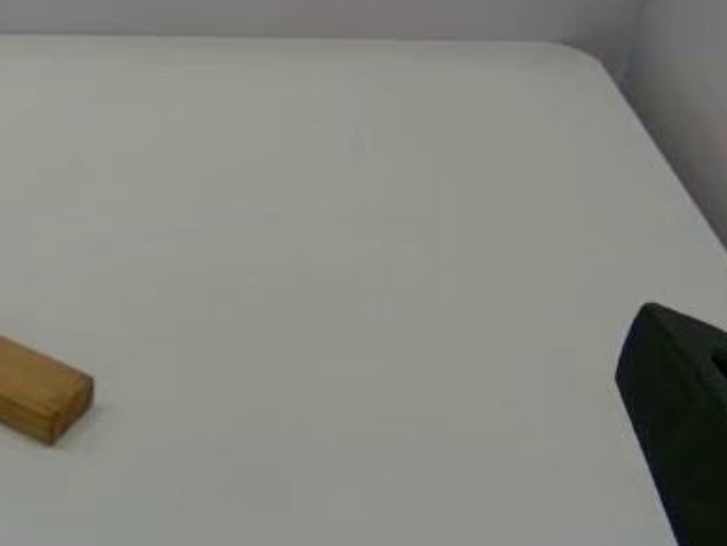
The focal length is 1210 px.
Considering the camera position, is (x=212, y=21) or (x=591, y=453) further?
(x=212, y=21)

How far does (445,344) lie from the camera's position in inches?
20.09

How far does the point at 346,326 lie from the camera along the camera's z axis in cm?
51.0

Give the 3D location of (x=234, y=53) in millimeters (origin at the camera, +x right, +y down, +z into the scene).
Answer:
(-76, -126, 717)

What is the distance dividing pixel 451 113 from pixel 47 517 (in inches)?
14.46

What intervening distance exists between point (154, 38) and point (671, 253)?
31.1 centimetres

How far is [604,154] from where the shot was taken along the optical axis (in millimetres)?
669

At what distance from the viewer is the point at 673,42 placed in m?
0.73

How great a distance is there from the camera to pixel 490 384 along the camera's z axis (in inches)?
19.42

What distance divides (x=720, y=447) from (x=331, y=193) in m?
0.49

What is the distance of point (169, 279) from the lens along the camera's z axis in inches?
20.50

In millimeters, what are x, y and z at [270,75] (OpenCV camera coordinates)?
(-55, -110, 700)

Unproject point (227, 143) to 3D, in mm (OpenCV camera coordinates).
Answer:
(-71, -66, 630)

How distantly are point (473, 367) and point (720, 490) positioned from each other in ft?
1.27

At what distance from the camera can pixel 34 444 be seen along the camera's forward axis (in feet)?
1.38

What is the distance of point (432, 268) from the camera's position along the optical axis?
21.94 inches

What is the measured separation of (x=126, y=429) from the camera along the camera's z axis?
0.44 m

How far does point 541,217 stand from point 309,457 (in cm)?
21.3

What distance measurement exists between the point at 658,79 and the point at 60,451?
44.8 centimetres
